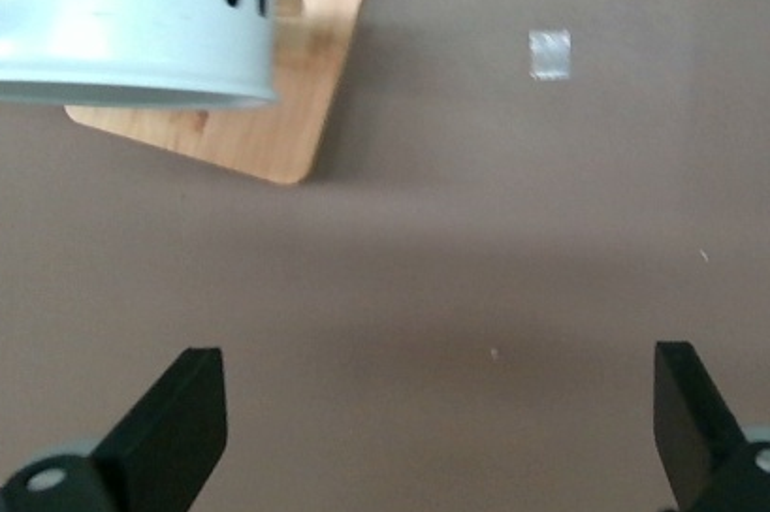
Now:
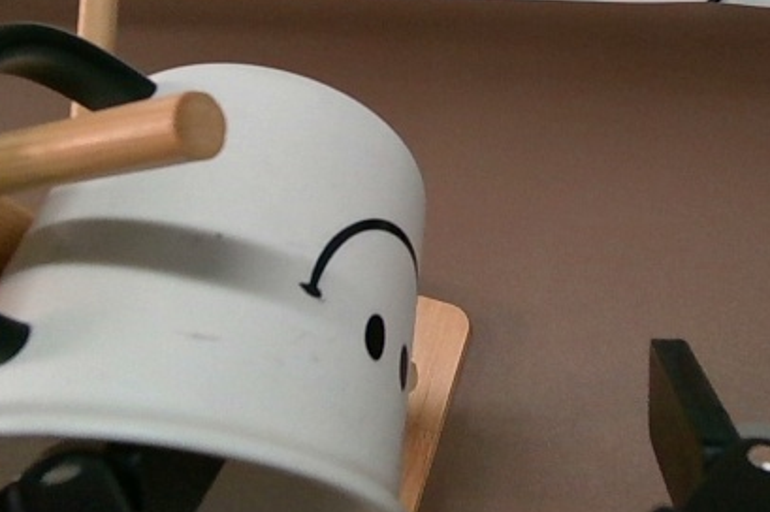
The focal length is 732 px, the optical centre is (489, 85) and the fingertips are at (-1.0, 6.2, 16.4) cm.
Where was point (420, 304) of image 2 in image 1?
out of view
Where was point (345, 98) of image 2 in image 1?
out of view
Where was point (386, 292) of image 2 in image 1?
out of view
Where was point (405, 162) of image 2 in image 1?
out of view
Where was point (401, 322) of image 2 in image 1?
out of view
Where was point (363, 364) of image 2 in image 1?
[225, 14]
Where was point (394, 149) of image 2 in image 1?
out of view
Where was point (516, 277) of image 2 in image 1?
out of view
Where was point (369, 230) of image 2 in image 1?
out of view
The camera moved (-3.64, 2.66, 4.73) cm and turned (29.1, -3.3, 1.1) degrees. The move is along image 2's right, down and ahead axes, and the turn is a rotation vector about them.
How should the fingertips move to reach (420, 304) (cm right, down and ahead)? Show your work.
Same point in image 1: out of view, so can't triangulate
Estimated depth ≈ 40.7 cm
Right of the camera = (x − centre x) × depth ÷ focal length = (420 − 489) × 40.7 ÷ 732 = -3.8 cm
Down from the camera = (y − centre y) × depth ÷ focal length = (304 − 85) × 40.7 ÷ 732 = 12.2 cm
Offset = (right, down, depth) − fingertips = (-3.8, 12.2, 40.7) − (-1.0, 6.2, 16.4) = (-2.8, 6.0, 24.3) cm
Between the fingers? no
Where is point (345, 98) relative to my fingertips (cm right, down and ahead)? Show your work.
Same point in image 1: out of view, so can't triangulate
Estimated depth ≈ 17.0 cm
Right of the camera = (x − centre x) × depth ÷ focal length = (345 − 489) × 17.0 ÷ 732 = -3.3 cm
Down from the camera = (y − centre y) × depth ÷ focal length = (98 − 85) × 17.0 ÷ 732 = 0.3 cm
Offset = (right, down, depth) − fingertips = (-3.3, 0.3, 17.0) − (-1.0, 6.2, 16.4) = (-2.3, -5.9, 0.6) cm
Between the fingers? no
